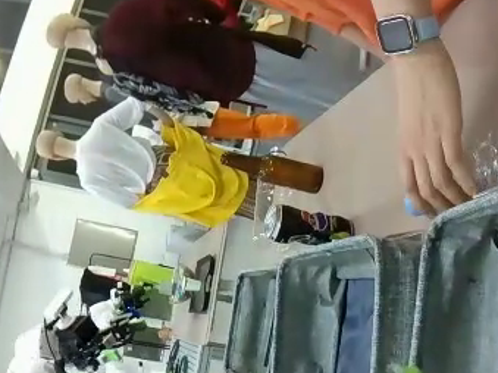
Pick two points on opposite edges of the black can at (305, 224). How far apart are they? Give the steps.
Real size ≈ 14.2 cm
Opposite edges: (265, 223), (353, 227)
Size in the image = √((353 - 265)² + (227 - 223)²) = 88 px
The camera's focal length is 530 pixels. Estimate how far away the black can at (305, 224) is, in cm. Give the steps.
Depth = focal length · real size / size in the image = 530 · 14.2 / 88 = 85.5 cm
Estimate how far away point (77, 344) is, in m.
0.968
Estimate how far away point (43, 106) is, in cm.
540.2
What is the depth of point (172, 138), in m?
2.730
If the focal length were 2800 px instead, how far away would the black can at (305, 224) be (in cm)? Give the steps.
Depth = focal length · real size / size in the image = 2800 · 14.2 / 88 = 451.8 cm
